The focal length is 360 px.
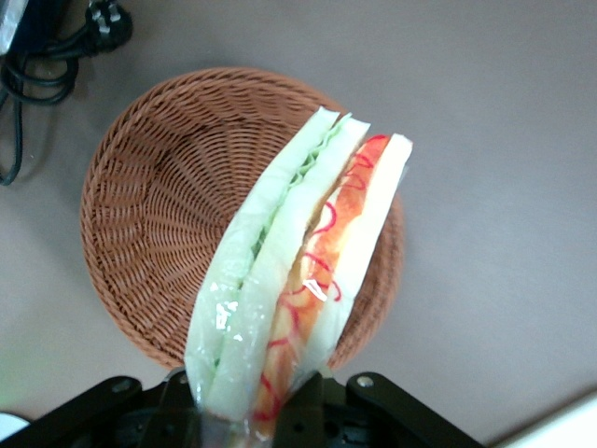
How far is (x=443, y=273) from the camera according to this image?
0.352 m

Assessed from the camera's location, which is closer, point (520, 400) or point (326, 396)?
point (326, 396)

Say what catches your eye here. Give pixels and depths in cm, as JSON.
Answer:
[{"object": "reddish-brown wicker basket", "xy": [159, 216], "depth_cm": 37.0}, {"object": "sandwich", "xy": [298, 279], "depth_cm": 11.5}]

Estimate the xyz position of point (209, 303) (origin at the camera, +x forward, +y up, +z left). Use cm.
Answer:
(11.4, -2.4, 2.9)

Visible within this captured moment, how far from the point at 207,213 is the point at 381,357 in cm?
23.4

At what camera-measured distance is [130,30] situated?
342 mm

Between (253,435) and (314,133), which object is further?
(314,133)

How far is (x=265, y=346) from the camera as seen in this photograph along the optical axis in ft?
0.347

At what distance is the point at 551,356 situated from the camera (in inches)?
13.85

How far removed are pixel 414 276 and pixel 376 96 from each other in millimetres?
176

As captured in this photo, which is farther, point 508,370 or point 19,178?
point 19,178

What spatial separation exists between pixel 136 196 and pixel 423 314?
1.022ft

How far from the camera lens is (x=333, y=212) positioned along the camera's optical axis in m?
0.123

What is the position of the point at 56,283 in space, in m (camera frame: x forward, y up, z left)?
(0.419, -0.063, 0.286)

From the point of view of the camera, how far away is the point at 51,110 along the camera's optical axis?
378 mm

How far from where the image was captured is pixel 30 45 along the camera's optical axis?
0.325m

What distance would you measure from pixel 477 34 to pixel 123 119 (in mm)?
313

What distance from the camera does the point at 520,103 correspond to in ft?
1.026
